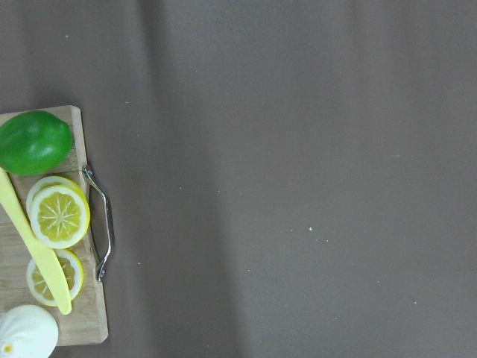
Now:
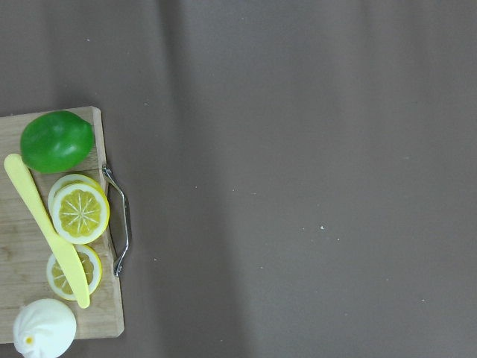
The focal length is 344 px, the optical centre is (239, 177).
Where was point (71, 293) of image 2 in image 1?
[52, 299]
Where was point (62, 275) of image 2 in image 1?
[42, 281]
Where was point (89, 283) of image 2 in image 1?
[71, 289]
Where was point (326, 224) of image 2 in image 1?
[315, 225]
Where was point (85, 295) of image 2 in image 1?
[66, 301]
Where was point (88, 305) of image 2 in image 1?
[69, 311]
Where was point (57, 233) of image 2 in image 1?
[36, 237]
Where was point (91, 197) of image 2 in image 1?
[70, 200]
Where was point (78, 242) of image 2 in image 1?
[58, 247]
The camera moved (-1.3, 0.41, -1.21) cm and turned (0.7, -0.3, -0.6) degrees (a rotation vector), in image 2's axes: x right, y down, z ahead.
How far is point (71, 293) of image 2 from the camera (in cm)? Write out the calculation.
Match in image 1: (52, 299)
Lens distortion: small
Without the rotation = (52, 299) rotated by (-0.7, 0.3, 0.6) degrees = (52, 301)
Shift in x = 52 − 71 = -19 px
Pixels from centre = 52 − 239 = -187 px
Depth = (focal length × move right − pixels from centre × move ahead) / shift = (344 × (-1.3) − (-187) × (-1.21)) / (-19) = (-447.2 − 226.27) / (-19) = -673.47 / (-19) = 35.4 cm
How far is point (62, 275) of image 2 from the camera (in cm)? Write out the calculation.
Match in image 1: (42, 281)
Lens distortion: small
Without the rotation = (42, 281) rotated by (-0.7, 0.3, 0.6) degrees = (43, 283)
Shift in x = 43 − 62 = -19 px
Pixels from centre = 43 − 239 = -196 px
Depth = (focal length × move right − pixels from centre × move ahead) / shift = (344 × (-1.3) − (-196) × (-1.21)) / (-19) = (-447.2 − 237.16) / (-19) = -684.36 / (-19) = 36.0 cm
